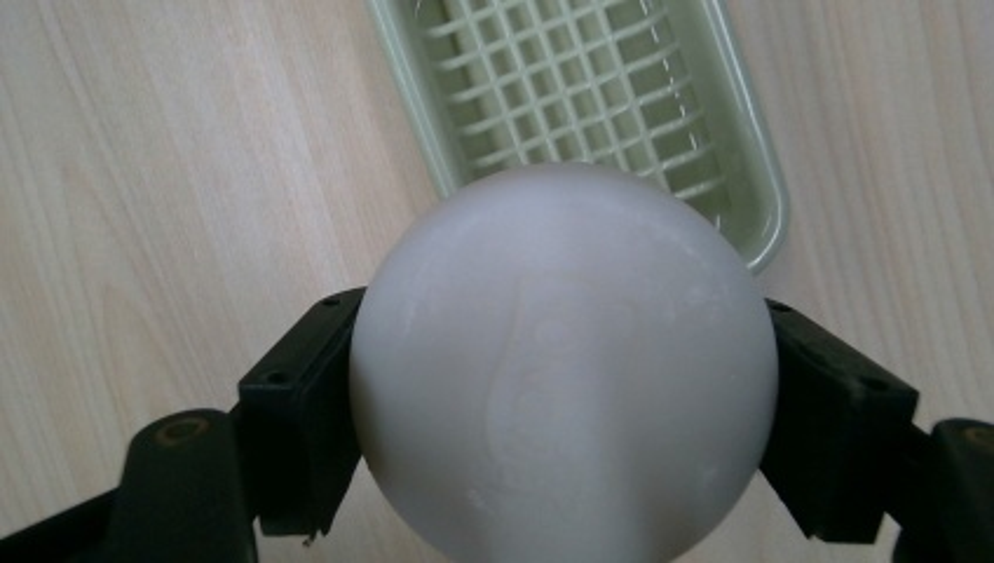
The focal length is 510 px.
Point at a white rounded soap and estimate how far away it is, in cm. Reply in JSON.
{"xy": [563, 348], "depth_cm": 6.5}
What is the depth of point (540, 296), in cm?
6.5
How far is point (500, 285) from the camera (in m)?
0.065
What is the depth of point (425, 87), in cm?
13.0
